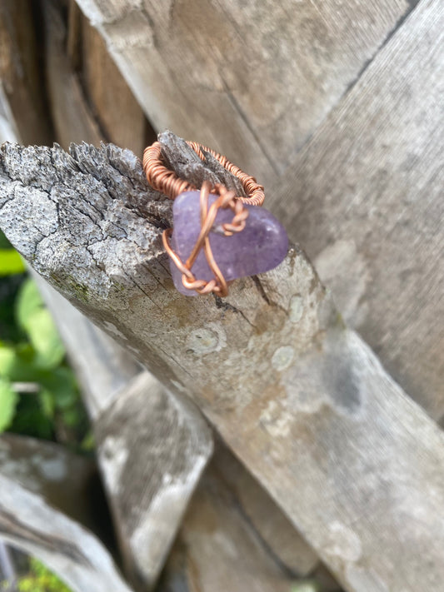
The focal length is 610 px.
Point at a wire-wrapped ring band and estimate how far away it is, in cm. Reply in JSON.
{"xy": [181, 186], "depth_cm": 10.2}
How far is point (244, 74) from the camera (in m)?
0.14
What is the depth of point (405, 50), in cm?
13.1
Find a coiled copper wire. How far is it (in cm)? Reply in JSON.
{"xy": [207, 215], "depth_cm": 9.6}
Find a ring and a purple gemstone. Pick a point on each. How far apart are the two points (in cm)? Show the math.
Ring: at (215, 226), depth ≈ 10.0 cm
Purple gemstone: at (224, 248), depth ≈ 10.2 cm
Offset across the image ≈ 0.4 cm
Depth offset = 10.2 - 10.0 = 0.2 cm
Distance = sqrt(offset across the image^2 + depth offset^2) = sqrt(0.4^2 + 0.2^2) = 0.4 cm
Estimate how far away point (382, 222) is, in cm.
14.4
